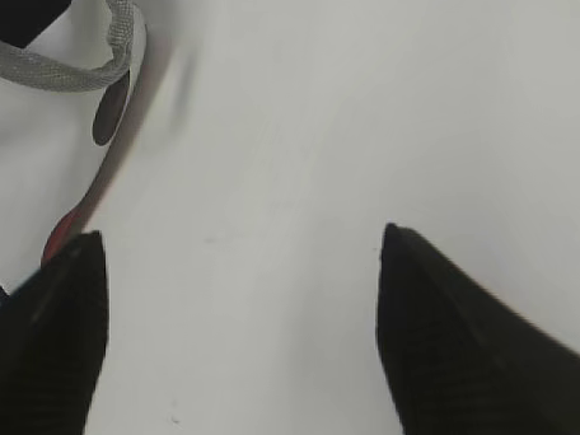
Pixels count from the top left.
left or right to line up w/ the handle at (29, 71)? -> Left.
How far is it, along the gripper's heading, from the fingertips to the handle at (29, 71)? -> 19.6 cm.
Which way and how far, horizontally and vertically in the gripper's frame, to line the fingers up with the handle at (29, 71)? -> Left 10.0 cm, down 2.2 cm.
